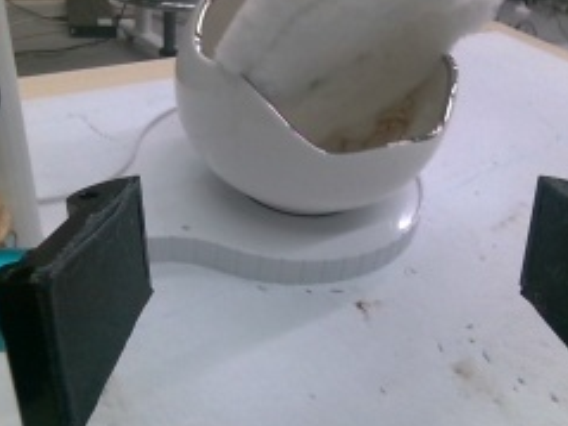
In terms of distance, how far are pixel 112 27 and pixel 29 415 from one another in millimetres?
2248

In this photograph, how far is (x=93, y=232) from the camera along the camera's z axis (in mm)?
82

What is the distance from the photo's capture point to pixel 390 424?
0.195 meters

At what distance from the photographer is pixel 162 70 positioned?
42.4 cm

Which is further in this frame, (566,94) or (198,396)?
(566,94)

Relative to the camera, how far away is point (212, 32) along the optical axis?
0.769 feet

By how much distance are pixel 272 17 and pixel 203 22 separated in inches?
2.21

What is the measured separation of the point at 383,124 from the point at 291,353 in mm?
142

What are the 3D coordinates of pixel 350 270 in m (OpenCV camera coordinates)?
(0.032, 0.028, 0.252)

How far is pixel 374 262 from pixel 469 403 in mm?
78

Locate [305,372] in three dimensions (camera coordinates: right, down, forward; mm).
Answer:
(9, 64, 208)

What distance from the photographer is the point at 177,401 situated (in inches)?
7.49

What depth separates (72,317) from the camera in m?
0.075

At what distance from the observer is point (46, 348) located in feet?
0.230

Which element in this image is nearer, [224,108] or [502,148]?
[224,108]

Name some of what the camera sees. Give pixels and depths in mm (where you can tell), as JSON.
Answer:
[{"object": "white bowl", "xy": [310, 141]}, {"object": "flat white stand", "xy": [310, 248], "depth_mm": 247}, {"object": "post", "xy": [8, 96], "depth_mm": 179}]

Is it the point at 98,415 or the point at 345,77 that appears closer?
the point at 98,415

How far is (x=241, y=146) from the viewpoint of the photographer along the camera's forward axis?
220 millimetres
